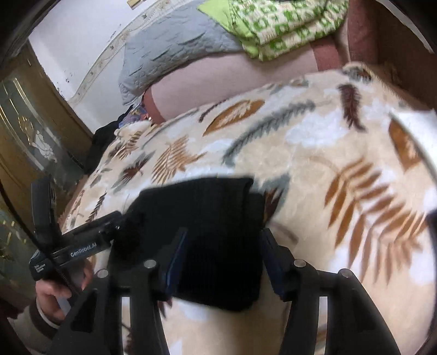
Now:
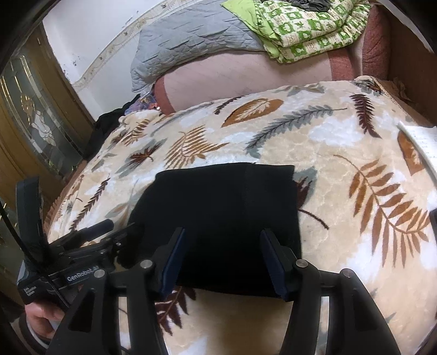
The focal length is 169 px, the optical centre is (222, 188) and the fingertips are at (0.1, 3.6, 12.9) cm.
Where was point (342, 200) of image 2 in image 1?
[316, 210]
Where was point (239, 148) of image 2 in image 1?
[216, 159]
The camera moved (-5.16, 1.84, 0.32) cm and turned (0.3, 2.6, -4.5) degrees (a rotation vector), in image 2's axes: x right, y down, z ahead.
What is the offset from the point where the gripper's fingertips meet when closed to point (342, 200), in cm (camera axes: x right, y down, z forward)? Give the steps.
In image 1: (316, 210)
Lens distortion: too large to triangulate
Estimated depth: about 16.6 cm
Right of the camera: about 14.4 cm
Down from the camera: about 1.4 cm
From the fingertips = (right, down, depth) - fingertips = (14.4, 1.4, 16.6) - (0.1, 3.6, 12.9) = (14.3, -2.2, 3.7) cm
Is that point where the fingertips would close? no
